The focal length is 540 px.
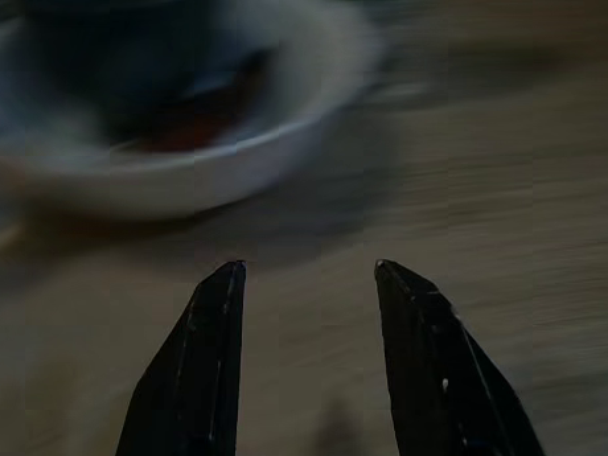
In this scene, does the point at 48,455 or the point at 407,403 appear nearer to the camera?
the point at 407,403

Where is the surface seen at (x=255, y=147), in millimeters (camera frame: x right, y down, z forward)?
(-15, -25, 170)

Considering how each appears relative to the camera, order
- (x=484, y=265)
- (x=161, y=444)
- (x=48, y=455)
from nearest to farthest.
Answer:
(x=161, y=444)
(x=48, y=455)
(x=484, y=265)

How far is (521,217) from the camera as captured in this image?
21.2 centimetres

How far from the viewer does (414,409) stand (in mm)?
83

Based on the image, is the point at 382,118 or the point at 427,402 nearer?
the point at 427,402

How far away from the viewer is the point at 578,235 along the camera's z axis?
20.6 centimetres

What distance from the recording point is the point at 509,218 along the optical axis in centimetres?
21.1

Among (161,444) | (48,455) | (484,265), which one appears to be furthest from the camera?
(484,265)

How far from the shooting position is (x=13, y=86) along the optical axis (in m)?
0.203

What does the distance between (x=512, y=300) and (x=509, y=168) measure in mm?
75

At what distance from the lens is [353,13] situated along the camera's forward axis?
248mm

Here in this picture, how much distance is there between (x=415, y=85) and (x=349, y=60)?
0.264 ft

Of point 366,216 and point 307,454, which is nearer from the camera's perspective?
point 307,454

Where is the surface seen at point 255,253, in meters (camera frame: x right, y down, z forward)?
(-0.017, 0.009, 0.193)

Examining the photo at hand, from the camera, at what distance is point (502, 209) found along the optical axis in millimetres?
215

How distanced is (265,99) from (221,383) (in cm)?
19.3

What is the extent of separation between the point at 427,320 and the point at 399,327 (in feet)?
0.034

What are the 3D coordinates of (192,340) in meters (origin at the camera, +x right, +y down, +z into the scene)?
(-0.016, 0.016, 0.079)

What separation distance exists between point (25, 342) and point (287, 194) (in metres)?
0.107

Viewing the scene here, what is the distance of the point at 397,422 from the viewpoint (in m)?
0.094

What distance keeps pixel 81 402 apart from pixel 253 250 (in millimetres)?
74

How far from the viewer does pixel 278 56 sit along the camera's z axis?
0.254 metres
